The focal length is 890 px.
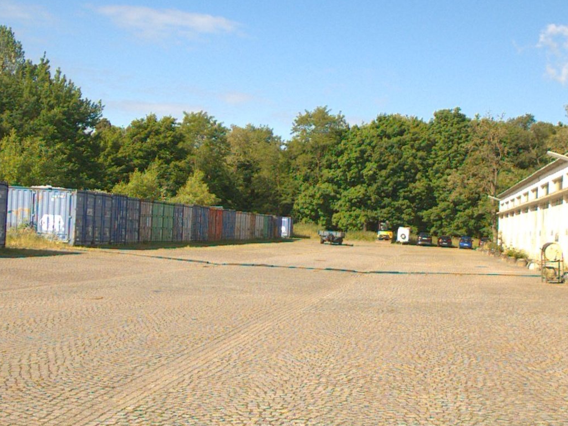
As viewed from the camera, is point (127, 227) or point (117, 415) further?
point (127, 227)

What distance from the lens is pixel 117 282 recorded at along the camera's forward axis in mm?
23207

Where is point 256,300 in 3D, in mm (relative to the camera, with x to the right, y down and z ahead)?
(-600, 1795, 19233)

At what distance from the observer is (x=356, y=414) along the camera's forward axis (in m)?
7.74

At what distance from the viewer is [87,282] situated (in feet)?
75.4

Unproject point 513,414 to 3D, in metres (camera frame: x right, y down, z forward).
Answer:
(2.00, 1.68, 7.81)

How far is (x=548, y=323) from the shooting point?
52.2ft

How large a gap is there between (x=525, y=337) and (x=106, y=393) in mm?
7462

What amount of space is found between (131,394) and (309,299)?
41.1 feet

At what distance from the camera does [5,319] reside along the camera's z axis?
43.5ft

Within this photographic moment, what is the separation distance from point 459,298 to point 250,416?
15.2m

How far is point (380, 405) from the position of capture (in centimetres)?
810

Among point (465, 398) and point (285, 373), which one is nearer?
point (465, 398)

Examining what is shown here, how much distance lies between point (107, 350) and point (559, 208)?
143 feet

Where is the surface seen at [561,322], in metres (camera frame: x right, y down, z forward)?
(5.00, 1.88, 16.19)

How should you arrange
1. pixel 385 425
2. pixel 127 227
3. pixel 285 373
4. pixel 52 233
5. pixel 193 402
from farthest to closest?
1. pixel 127 227
2. pixel 52 233
3. pixel 285 373
4. pixel 193 402
5. pixel 385 425

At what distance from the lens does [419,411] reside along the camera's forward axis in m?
7.80

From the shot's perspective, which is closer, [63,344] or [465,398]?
[465,398]

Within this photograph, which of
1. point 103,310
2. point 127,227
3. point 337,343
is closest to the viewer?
point 337,343

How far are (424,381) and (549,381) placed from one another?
139 cm

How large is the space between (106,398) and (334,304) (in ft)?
37.0

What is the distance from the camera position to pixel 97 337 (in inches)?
465

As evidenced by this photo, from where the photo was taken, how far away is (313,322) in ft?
50.0
